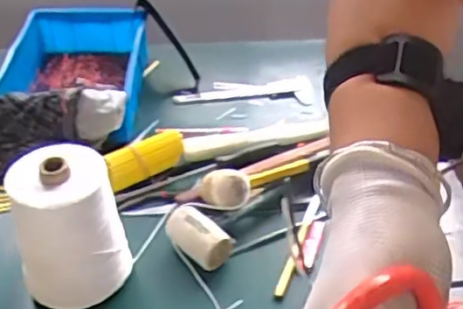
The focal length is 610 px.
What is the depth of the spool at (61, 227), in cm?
65.9
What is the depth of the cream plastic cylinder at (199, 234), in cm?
74.6
